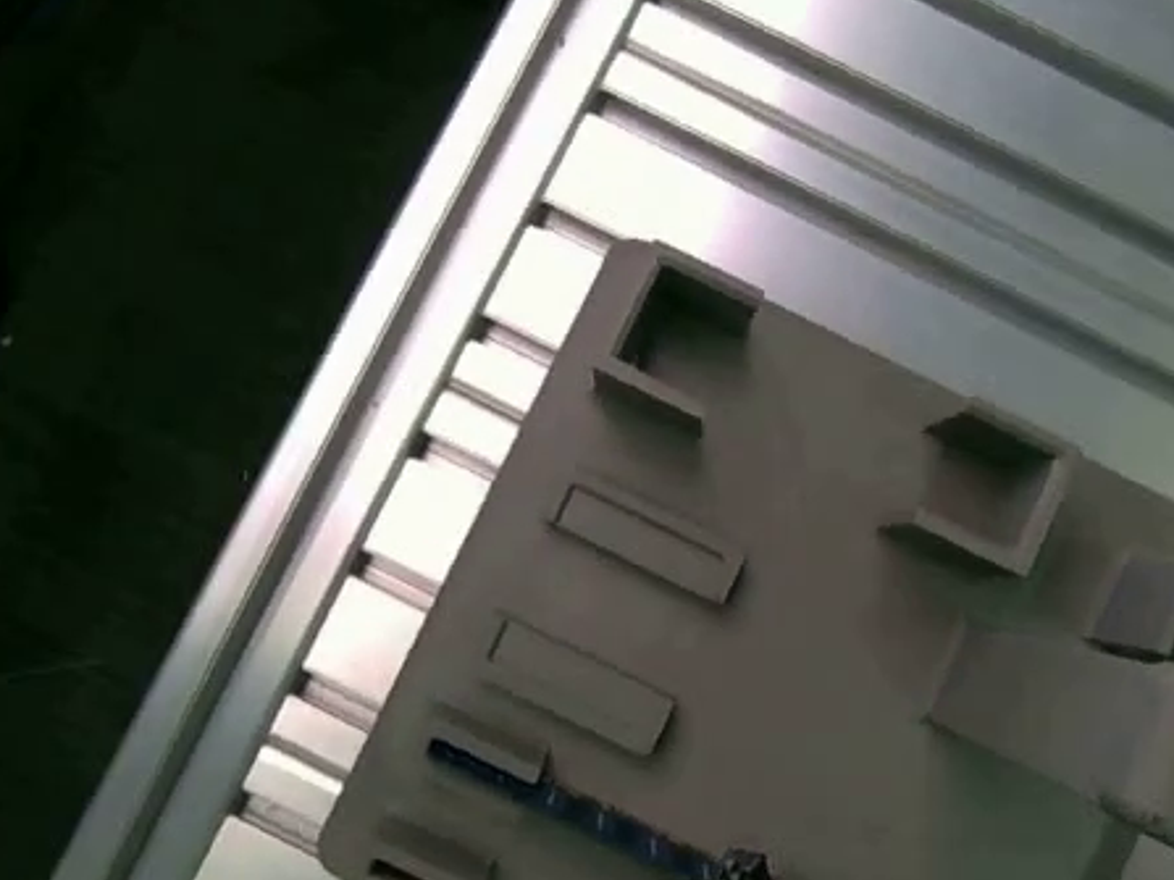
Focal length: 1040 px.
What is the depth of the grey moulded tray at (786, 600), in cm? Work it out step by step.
Real size ≈ 21.0 cm
Edges: (466, 543), (1102, 858)
Size in the image = √((1102 − 466)² + (858 − 543)²) = 710 px
Depth = focal length × real size / size in the image = 1040 × 21.0 / 710 = 30.8 cm
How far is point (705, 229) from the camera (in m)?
0.318
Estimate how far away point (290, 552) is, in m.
0.314
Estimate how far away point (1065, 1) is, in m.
0.323
